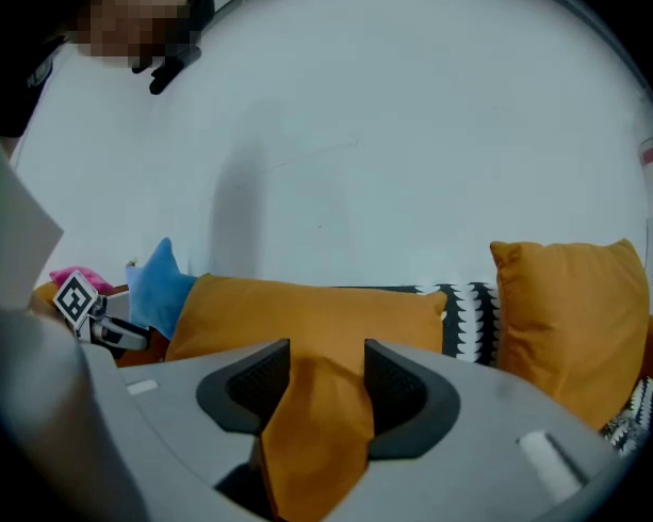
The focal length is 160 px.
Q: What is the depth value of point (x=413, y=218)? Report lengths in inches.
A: About 11 in.
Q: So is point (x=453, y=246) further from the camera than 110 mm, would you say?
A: Yes.
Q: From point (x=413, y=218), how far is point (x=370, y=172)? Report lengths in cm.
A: About 12 cm.
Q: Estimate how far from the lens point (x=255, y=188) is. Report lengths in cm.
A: About 38 cm.
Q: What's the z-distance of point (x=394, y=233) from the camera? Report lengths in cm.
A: About 29 cm.
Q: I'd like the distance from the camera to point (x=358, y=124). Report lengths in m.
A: About 0.27 m.
